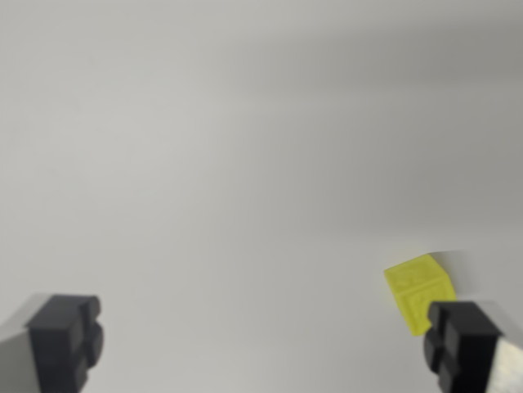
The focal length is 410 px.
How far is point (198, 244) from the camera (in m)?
0.47
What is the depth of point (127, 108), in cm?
42.6
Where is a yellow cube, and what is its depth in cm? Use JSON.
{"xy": [418, 282], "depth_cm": 42.3}
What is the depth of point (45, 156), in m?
0.44
